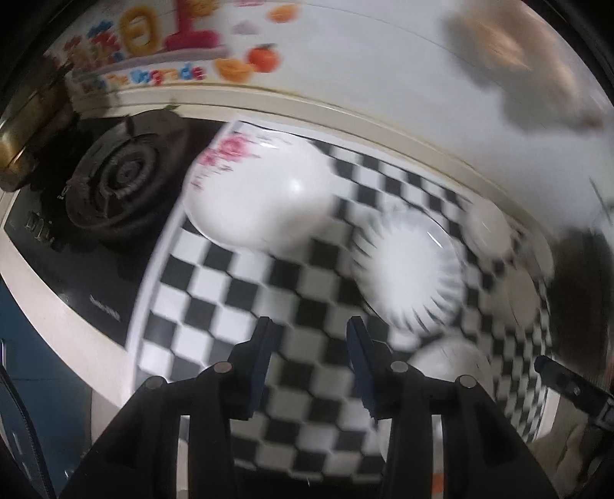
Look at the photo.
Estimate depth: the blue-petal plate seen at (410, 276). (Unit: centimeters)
roughly 33.4 cm
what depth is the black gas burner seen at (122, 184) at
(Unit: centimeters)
roughly 28.9 cm
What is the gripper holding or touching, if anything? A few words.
Nothing, the jaws are open
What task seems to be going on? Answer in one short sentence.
A robot seems to be arranging dishes on a kitchen counter.
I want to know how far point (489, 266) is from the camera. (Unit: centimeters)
roughly 36.9 cm
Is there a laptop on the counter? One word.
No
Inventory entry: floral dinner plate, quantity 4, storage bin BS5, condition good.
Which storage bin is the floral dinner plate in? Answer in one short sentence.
The floral dinner plate is in storage bin BS5.
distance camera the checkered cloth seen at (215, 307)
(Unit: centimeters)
roughly 28.1 cm
